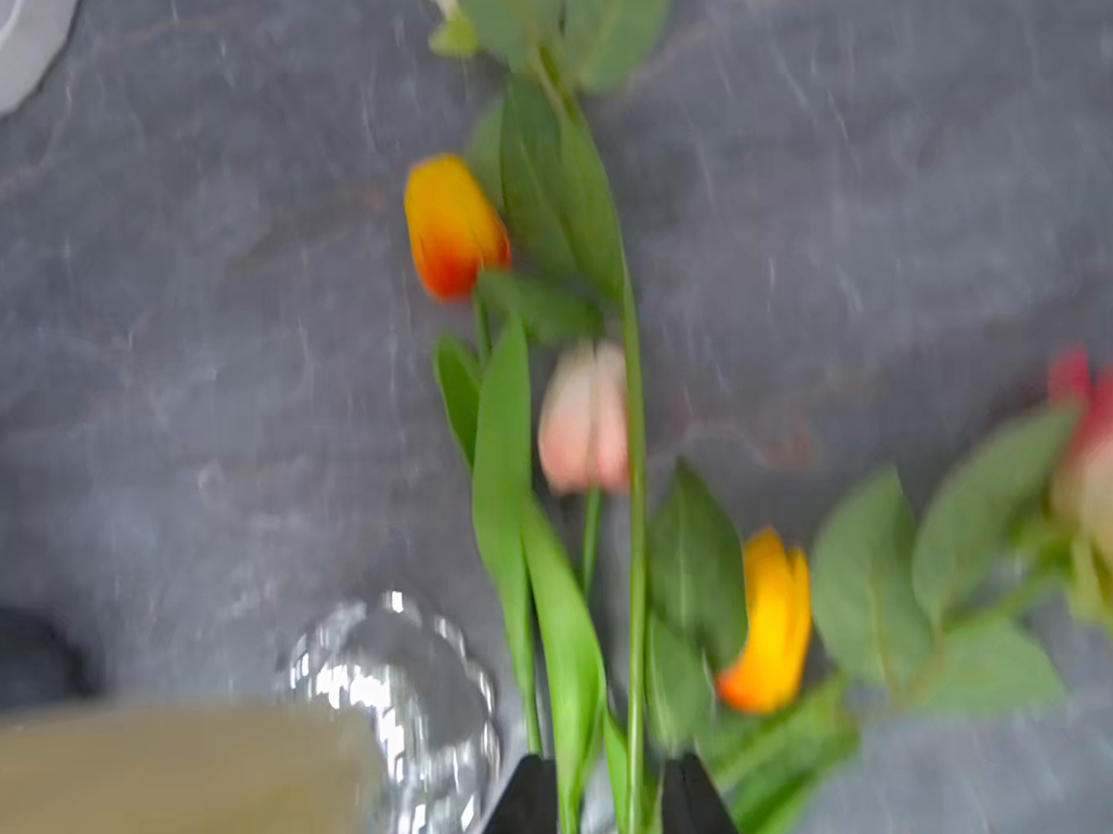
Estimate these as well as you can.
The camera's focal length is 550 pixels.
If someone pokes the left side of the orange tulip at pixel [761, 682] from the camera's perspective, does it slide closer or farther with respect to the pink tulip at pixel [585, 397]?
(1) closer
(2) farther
2
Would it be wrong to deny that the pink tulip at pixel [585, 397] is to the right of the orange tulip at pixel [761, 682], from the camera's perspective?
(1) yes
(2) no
2
